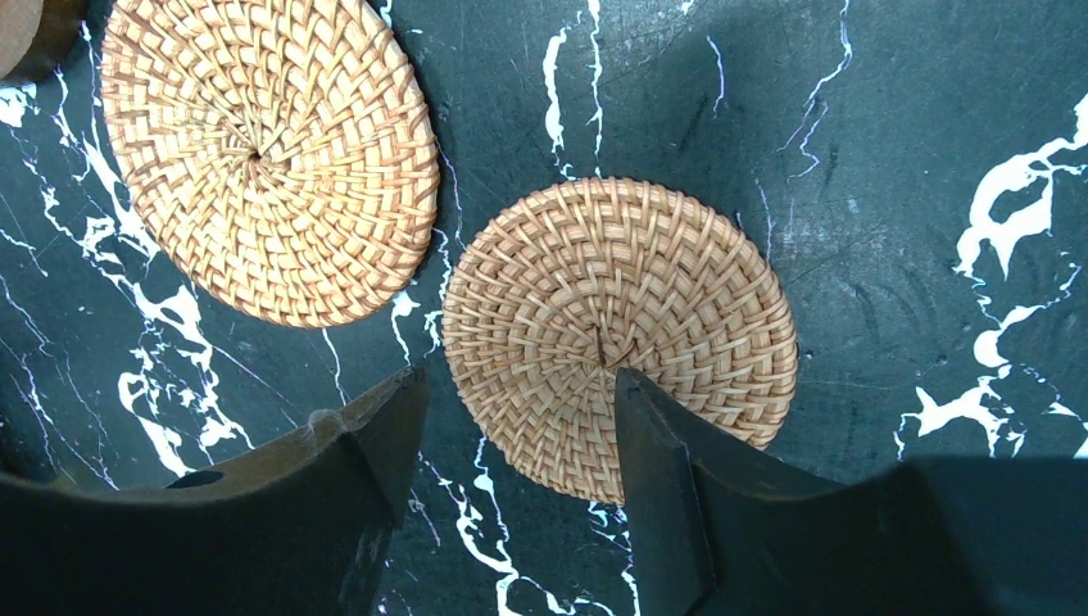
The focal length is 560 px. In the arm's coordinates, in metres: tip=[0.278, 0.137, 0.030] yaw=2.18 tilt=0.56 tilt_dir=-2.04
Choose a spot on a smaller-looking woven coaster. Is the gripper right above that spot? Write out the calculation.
Smaller-looking woven coaster: pixel (610, 279)
Going straight down, the gripper lands at: (518, 375)
Gap right in the image ≈ 0.023 m
Gap up in the image ≈ 0.030 m
Image right, in the arm's axes = (cos(yaw), sin(yaw)) = (cos(2.18), sin(2.18)) = (-0.572, 0.820)
Image up, in the arm's axes = (-sin(yaw), cos(yaw)) = (-0.820, -0.572)
Move = gap right × image right + gap up × image up = 0.023 × (-0.572, 0.820) + 0.030 × (-0.820, -0.572) = (-0.038, 0.002) m
Target = tip + move = (0.278, 0.137) + (-0.038, 0.002) = (0.240, 0.139) m
Length of the move = √((-0.038)² + 0.002²) = 0.038 m
Lined up (within 0.02 m)? 0.038 ≥ 0.02, so no
